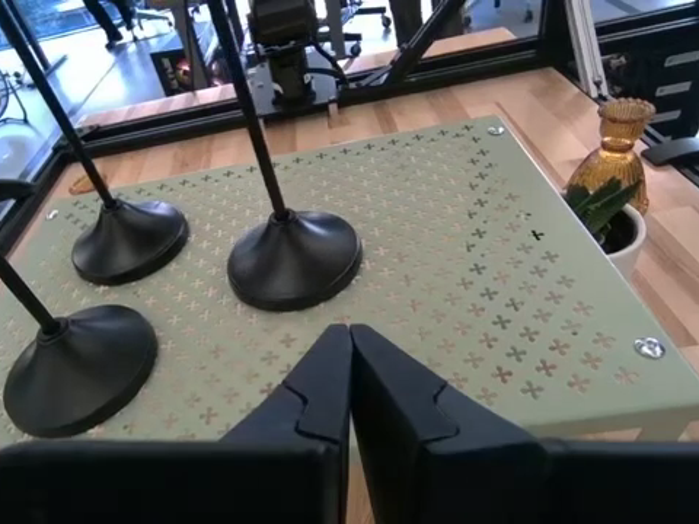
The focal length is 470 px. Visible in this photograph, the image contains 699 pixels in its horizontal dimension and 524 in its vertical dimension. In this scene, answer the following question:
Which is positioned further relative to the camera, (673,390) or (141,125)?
(141,125)

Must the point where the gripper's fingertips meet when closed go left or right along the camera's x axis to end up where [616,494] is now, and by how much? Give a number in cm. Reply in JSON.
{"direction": "right", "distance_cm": 2.0}

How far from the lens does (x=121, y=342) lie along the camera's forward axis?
0.201m

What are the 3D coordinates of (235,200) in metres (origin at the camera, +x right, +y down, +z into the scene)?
(-0.074, -0.040, 0.299)

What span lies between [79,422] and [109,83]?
3.970 metres

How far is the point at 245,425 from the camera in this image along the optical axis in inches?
2.38

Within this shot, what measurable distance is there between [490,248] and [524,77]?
0.549 meters

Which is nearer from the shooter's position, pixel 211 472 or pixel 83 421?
pixel 211 472

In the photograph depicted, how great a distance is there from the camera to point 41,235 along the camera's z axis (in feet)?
0.981

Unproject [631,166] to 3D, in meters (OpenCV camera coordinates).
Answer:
(0.238, -0.081, 0.421)

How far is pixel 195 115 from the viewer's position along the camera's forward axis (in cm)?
73.5

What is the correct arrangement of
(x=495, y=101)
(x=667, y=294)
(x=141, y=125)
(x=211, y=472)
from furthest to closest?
(x=141, y=125) → (x=495, y=101) → (x=667, y=294) → (x=211, y=472)

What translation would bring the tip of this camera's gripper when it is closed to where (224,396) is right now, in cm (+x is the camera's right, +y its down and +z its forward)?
(-5.2, 3.5, 8.0)

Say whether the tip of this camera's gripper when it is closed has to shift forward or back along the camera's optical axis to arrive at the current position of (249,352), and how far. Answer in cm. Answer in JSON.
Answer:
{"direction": "forward", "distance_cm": 9.5}

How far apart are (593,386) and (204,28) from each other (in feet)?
7.259

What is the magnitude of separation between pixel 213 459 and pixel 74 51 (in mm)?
5146

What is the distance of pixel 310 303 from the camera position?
0.220 metres

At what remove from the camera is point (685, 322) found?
0.358 metres

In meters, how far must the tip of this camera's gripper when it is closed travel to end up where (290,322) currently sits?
0.110

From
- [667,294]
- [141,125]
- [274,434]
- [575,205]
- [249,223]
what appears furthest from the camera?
[141,125]

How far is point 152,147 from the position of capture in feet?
2.296

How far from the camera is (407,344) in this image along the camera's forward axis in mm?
199

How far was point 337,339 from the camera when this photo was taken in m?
0.096

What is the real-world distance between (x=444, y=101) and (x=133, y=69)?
12.136 ft

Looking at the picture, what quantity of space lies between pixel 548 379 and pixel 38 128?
4.009 m

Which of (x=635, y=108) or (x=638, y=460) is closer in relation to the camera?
(x=638, y=460)

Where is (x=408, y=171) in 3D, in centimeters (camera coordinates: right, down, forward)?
(3.6, -5.6, 29.5)
